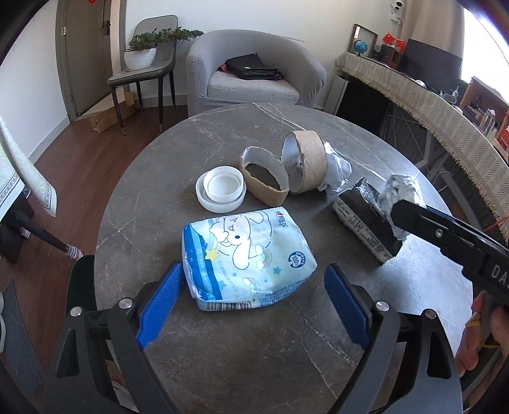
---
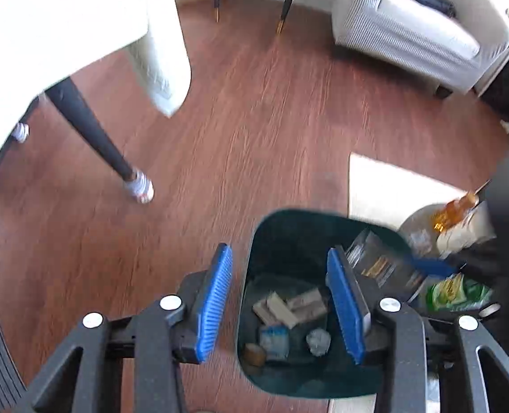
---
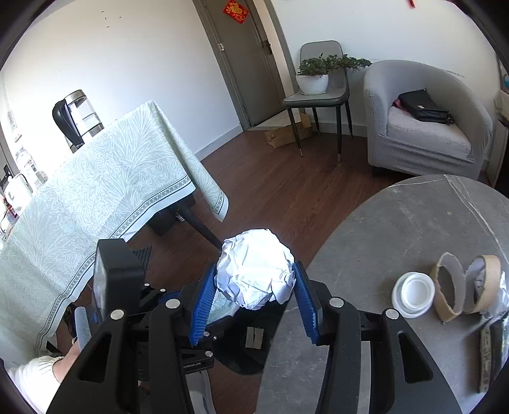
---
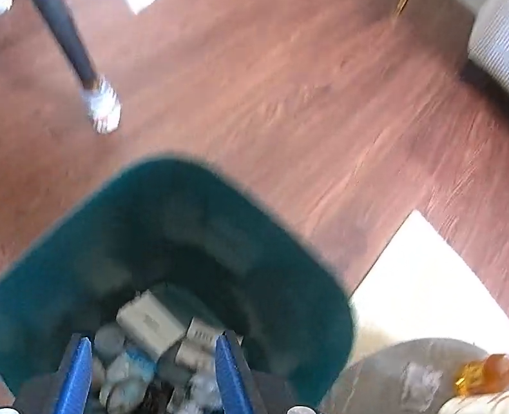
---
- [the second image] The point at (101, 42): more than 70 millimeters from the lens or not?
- yep
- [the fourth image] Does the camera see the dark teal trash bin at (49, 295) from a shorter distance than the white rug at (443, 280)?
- yep
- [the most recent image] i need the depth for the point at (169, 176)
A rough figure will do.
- I'd say 317 millimeters.
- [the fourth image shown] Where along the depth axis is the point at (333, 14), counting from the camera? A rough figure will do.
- About 950 millimeters.
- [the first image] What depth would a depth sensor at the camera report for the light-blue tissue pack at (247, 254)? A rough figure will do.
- Depth: 115 millimeters.
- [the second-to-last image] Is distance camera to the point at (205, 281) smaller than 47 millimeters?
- nope
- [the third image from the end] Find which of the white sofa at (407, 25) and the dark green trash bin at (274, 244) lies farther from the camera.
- It's the white sofa.
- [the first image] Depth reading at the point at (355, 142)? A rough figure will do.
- Estimated at 268 millimeters.
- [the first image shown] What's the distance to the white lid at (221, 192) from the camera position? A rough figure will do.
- 146 millimeters from the camera.
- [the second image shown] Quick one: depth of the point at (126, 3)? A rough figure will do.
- The point at (126, 3) sits about 174 millimeters away.
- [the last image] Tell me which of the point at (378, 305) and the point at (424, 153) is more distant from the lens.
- That would be the point at (424, 153).
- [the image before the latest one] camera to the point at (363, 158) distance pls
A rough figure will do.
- Somewhere near 1137 millimeters.
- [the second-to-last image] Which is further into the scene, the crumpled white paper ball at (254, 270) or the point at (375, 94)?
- The point at (375, 94), it's more distant.
